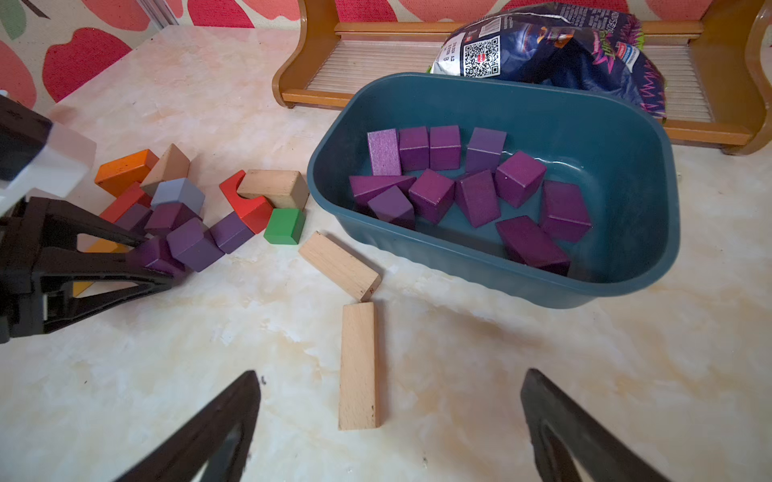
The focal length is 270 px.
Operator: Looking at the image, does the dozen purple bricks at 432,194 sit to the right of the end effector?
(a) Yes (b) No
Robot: (a)
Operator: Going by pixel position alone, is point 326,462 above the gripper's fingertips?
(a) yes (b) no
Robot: (b)
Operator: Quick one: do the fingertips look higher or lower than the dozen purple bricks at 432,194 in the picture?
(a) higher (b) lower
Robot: (b)
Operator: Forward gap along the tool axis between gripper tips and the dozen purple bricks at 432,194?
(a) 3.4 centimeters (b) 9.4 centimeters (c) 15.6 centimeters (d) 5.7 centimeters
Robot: (c)
